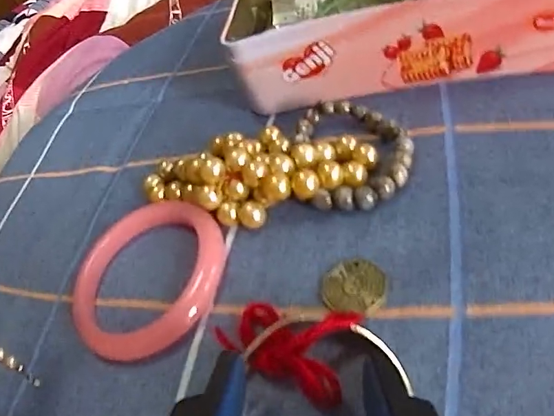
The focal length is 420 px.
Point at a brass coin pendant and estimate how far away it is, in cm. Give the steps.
Position in the image: (352, 284)
Edges: (320, 281), (387, 289)
Size in the image = √((387 − 320)² + (289 − 281)²) = 67 px
Physical size ≈ 2.5 cm
Depth = focal length × physical size ÷ size in the image = 420 × 2.5 ÷ 67 = 15.7 cm
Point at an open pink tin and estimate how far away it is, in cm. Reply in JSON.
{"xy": [419, 57], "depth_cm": 18.4}
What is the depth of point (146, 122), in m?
0.252
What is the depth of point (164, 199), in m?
0.200
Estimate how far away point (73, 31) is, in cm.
69.9
